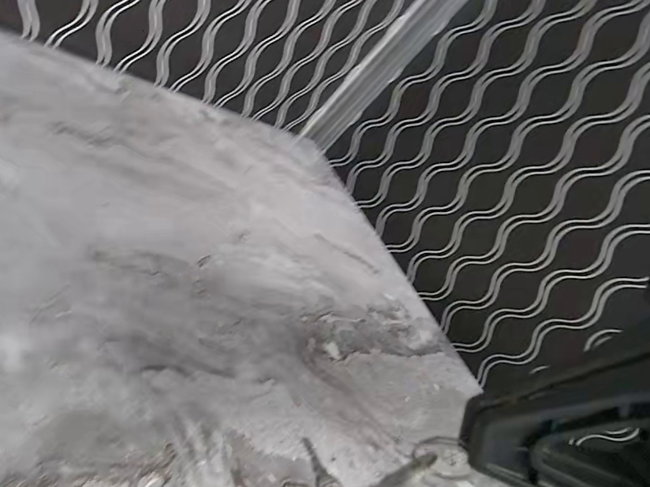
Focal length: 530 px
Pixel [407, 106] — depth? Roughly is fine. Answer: 85 cm.
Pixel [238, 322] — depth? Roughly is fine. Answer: 40 cm.
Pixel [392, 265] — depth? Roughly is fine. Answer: 75 cm.
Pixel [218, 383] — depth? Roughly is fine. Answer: 34 cm.
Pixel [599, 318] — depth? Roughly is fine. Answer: 71 cm.
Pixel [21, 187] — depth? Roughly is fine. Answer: 31 cm.
